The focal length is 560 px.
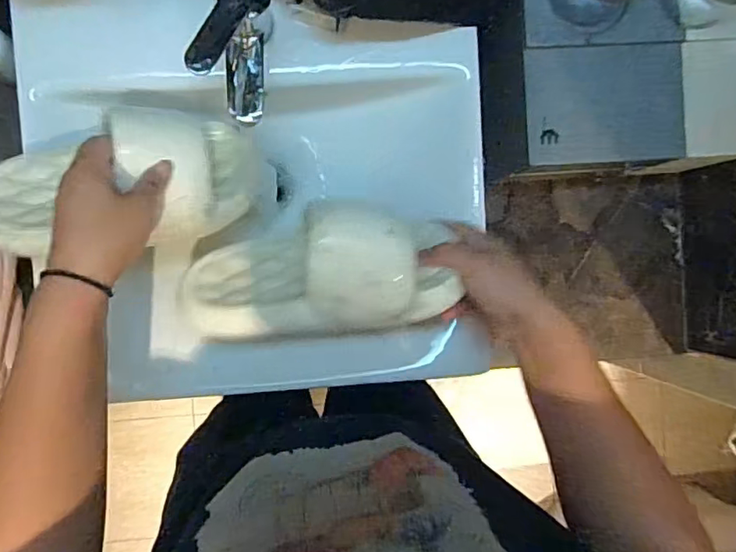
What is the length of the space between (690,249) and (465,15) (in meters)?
0.399

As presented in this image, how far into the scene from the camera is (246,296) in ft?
1.640

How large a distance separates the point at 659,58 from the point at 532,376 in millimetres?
363

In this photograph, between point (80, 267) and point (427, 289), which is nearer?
point (80, 267)

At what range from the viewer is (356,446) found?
0.424 metres

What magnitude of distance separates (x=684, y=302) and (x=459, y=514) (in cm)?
52.6

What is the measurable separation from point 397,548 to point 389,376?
290 mm

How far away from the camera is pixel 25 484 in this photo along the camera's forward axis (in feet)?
1.084

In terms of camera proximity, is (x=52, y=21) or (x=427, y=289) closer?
(x=427, y=289)

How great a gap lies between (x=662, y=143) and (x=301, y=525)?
1.719 feet

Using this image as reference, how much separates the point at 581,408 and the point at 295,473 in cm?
22.7

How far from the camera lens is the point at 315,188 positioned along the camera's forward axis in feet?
2.072

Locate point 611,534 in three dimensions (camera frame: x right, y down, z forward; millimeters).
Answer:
(174, 186, 412)

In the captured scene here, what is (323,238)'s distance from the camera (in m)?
0.457

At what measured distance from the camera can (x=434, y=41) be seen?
56.4 cm

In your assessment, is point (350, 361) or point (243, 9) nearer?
point (243, 9)

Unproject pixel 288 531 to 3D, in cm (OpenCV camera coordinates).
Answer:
(-4.8, 15.2, 32.9)

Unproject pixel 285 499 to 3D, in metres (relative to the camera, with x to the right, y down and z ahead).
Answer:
(-0.056, 0.151, 0.373)

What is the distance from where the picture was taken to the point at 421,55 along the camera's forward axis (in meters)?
0.563

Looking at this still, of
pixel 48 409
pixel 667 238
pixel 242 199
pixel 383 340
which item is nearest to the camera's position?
pixel 48 409

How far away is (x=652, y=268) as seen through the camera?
74.0cm

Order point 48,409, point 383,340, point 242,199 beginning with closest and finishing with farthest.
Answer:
point 48,409, point 242,199, point 383,340

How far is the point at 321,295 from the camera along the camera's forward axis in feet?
1.536
